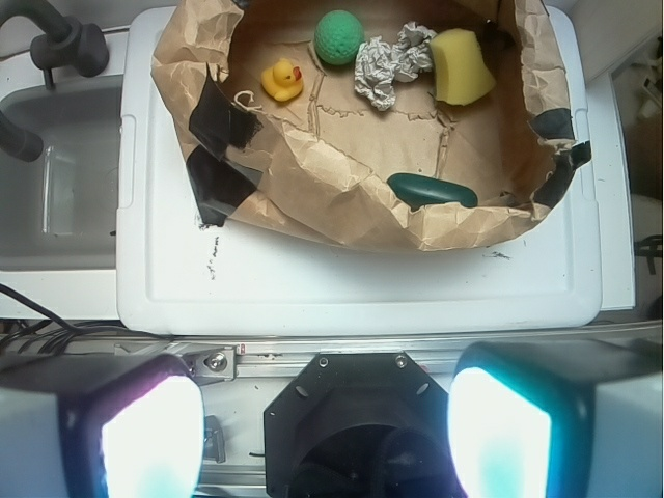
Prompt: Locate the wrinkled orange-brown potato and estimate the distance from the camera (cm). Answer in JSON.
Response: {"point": null, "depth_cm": null}

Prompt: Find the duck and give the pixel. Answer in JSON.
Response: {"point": [281, 79]}

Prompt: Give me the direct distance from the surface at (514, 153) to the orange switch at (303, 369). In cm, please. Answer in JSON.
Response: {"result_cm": null}

